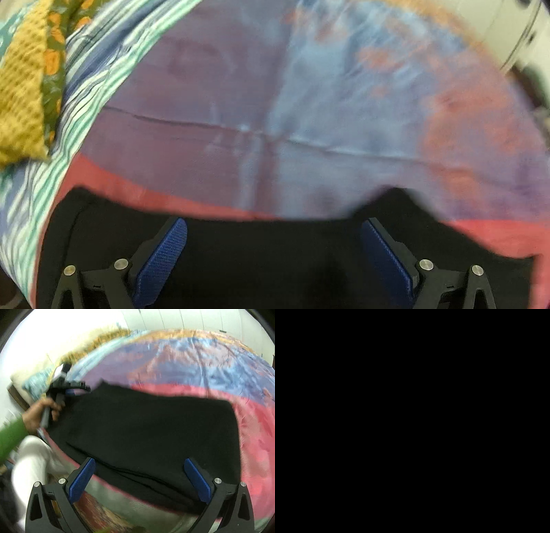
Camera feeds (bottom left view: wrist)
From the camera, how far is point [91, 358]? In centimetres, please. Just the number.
64.9
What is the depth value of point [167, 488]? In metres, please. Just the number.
0.095
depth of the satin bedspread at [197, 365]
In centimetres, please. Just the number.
27.6
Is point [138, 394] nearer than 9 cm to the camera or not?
No.
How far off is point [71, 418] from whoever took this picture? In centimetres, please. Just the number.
23.2
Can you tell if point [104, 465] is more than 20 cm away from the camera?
No.
